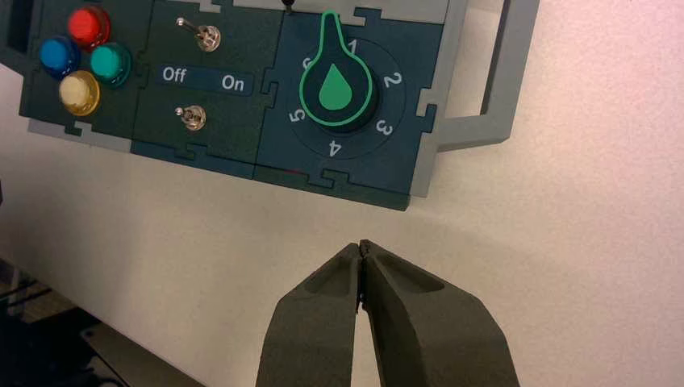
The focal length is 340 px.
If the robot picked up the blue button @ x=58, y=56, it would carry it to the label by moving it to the right in the frame.
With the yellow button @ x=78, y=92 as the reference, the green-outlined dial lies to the right in the picture.
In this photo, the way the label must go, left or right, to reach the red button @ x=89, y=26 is left.
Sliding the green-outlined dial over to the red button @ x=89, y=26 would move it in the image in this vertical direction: up.
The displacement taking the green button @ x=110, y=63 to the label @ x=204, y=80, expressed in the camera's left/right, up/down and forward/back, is 6.7 cm right, 1.4 cm down and 0.6 cm back.
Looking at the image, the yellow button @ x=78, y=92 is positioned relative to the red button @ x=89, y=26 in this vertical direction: down.
